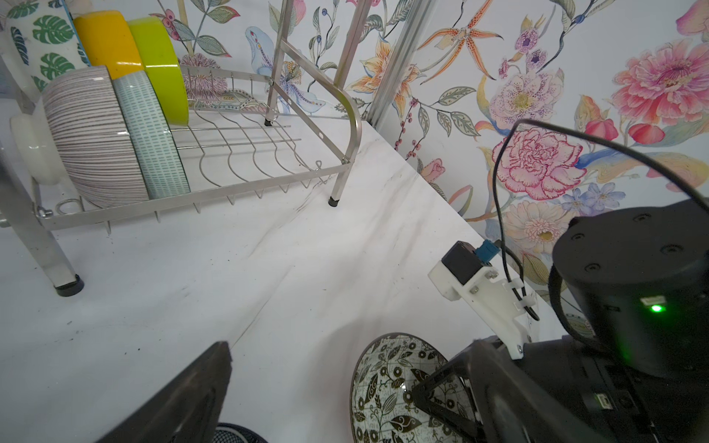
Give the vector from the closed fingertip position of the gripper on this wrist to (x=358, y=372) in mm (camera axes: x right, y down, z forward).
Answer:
(7, 71, 113)

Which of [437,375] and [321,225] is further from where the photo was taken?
[321,225]

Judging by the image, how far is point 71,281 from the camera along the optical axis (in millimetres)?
209

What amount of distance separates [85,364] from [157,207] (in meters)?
0.122

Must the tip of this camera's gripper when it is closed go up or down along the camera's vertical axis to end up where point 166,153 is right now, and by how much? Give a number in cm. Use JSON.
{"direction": "up", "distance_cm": 9.7}

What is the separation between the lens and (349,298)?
1.033ft

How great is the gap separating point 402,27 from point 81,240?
2.431 ft

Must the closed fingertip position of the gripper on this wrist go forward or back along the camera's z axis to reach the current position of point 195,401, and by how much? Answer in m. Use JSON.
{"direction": "back", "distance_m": 0.019}

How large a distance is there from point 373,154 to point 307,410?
1.618ft

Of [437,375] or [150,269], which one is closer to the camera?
[437,375]

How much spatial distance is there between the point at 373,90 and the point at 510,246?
0.533 meters

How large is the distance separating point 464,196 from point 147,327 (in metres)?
0.630

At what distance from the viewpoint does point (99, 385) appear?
0.186m

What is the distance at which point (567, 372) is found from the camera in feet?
0.526

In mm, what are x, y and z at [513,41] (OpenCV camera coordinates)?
(325, -326, 497)

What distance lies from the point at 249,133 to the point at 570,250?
48.4 centimetres

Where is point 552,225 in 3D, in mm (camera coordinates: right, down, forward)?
(405, 18, 499)

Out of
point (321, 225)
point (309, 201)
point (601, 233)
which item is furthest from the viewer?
point (309, 201)

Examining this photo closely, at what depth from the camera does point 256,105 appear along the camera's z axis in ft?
1.832

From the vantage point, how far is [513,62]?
1.650 ft

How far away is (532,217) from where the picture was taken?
52.2 centimetres

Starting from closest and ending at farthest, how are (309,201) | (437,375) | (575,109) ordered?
(437,375) < (309,201) < (575,109)

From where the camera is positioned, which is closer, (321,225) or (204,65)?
(321,225)

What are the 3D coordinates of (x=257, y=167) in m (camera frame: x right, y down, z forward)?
(-0.154, -0.074, 0.412)

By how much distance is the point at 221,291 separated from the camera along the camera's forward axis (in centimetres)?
26.3

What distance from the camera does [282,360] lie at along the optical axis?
24.1 cm

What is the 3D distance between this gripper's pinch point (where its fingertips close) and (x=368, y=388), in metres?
0.169
